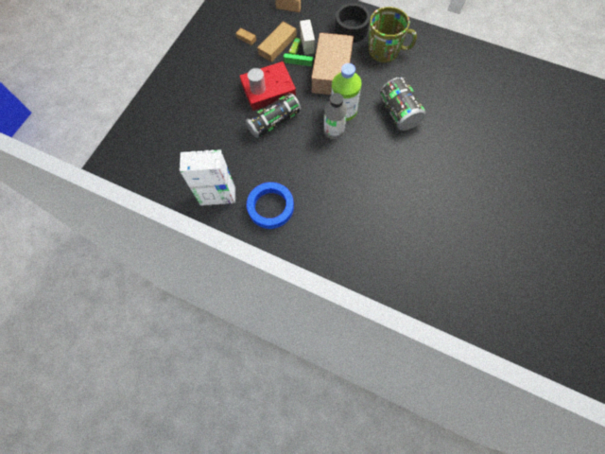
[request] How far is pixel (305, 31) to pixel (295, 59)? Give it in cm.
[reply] 8 centimetres
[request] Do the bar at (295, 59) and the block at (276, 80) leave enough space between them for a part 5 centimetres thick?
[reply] No
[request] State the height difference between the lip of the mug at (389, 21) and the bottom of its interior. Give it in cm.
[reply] 9 centimetres
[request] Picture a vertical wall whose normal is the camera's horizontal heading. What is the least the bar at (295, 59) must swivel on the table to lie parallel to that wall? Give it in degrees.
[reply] 11 deg
